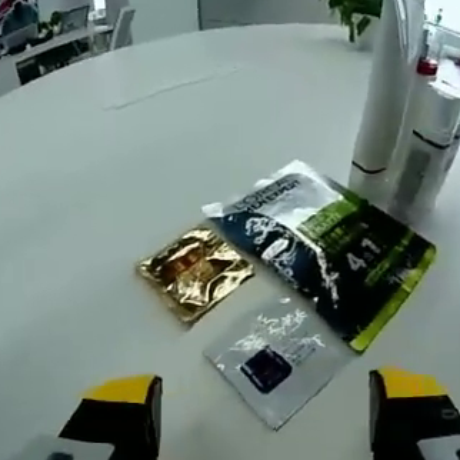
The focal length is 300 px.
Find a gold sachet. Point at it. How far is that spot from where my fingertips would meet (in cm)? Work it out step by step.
Where the fingertips would meet: at (252, 354), depth ≈ 12.4 cm
Gold sachet: at (197, 269), depth ≈ 20.8 cm
Forward = object depth − fingertip depth = 20.8 − 12.4 = 8.4 cm
Right of the fingertips ≈ -4.0 cm
Down from the fingertips ≈ -2.8 cm
Distance = √(forward² + right² + down²) = √(8.4² + (-4.0)² + (-2.8)²) = 9.7 cm
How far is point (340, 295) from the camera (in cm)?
19.3
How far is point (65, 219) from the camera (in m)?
0.239
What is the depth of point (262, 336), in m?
0.176
